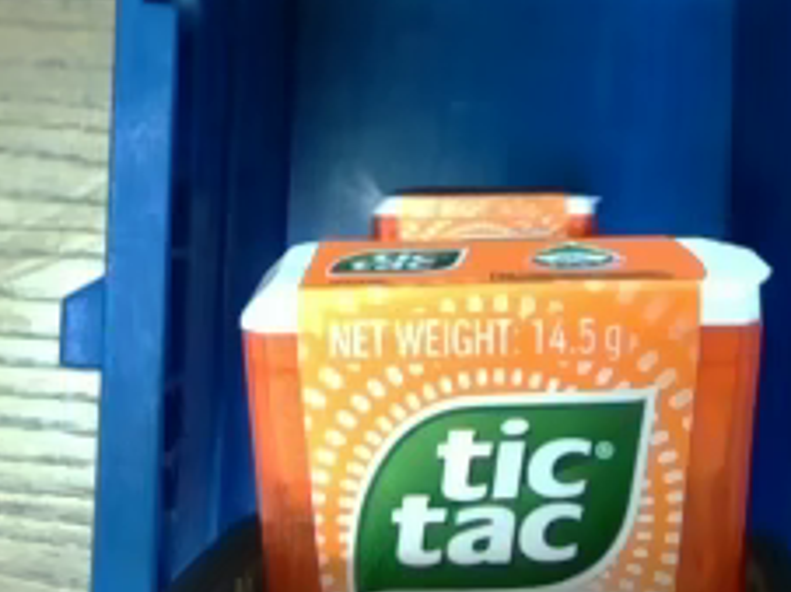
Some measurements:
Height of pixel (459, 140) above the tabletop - 0.0 inches
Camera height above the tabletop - 8.4 inches
